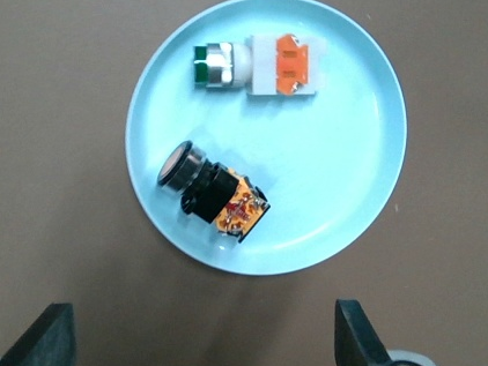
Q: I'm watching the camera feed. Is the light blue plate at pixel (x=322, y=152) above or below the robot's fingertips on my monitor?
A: above
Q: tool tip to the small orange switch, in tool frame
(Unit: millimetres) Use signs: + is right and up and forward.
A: [44, 106, 114]
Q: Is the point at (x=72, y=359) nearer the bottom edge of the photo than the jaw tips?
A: yes
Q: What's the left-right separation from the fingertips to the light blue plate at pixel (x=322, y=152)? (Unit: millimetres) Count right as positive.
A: 70
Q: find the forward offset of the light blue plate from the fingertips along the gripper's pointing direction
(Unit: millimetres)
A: 150
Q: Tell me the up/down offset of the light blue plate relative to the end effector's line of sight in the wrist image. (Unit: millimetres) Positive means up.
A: 43
